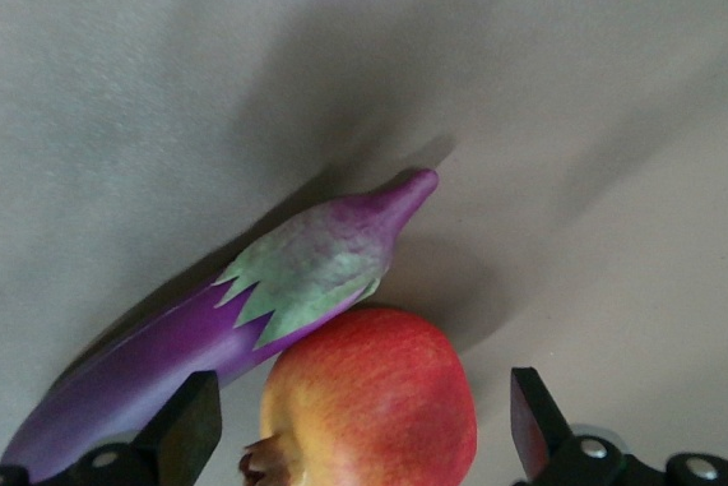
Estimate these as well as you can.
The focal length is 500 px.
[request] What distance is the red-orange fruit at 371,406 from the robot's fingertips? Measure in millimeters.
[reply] 10
